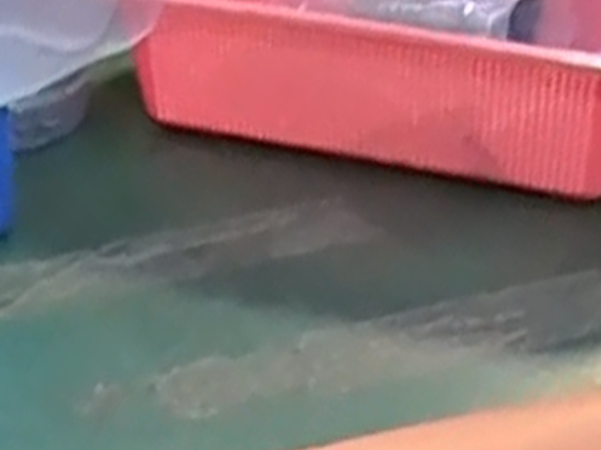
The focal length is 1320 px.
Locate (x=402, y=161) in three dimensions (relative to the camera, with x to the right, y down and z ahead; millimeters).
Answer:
(49, -31, 636)

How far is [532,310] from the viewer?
52.1cm

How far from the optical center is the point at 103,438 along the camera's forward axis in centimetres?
43.9

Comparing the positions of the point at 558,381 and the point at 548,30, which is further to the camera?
the point at 548,30

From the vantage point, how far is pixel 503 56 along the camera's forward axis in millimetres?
573

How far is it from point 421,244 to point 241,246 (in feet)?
0.259

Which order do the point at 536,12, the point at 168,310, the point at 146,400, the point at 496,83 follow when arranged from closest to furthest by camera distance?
1. the point at 146,400
2. the point at 168,310
3. the point at 496,83
4. the point at 536,12

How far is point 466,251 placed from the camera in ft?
1.866

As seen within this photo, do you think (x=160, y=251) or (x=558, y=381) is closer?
(x=558, y=381)

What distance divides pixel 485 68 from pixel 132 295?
185 millimetres

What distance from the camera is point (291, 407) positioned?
46.7 centimetres

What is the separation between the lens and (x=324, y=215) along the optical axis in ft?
1.945

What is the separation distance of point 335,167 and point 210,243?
101 mm

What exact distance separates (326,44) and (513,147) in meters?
0.098

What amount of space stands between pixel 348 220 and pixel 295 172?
6.4 cm

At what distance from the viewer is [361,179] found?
63.3cm

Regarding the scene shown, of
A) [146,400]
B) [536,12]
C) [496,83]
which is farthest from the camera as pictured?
[536,12]

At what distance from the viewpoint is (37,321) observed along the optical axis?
502 mm

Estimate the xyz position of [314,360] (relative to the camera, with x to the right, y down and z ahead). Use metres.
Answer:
(0.005, 0.050, 0.490)

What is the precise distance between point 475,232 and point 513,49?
0.083 m

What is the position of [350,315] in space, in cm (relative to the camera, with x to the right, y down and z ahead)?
(2.0, 3.5, 51.3)

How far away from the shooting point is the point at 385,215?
1.956ft

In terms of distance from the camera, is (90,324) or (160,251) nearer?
(90,324)
